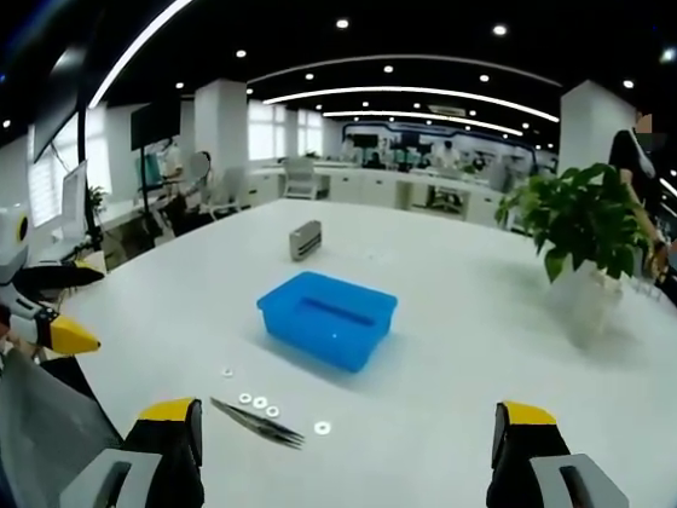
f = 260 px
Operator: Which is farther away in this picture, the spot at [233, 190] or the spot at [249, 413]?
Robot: spot at [233, 190]
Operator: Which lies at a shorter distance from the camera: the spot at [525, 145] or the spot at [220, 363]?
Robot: spot at [220, 363]
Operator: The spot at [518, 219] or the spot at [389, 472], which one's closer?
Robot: spot at [389, 472]
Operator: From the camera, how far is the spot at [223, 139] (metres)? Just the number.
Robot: 3.63
